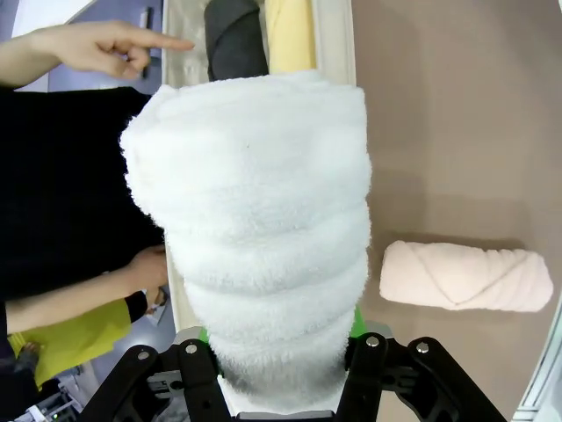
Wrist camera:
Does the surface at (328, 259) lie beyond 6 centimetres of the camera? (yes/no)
yes

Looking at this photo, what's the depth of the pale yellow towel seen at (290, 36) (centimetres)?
~33.8 centimetres

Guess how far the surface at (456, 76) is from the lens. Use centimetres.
~32.1 centimetres

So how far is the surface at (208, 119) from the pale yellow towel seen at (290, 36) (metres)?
~0.335 metres

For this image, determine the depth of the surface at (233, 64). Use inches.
~15.0 inches

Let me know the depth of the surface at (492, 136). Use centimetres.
~31.6 centimetres

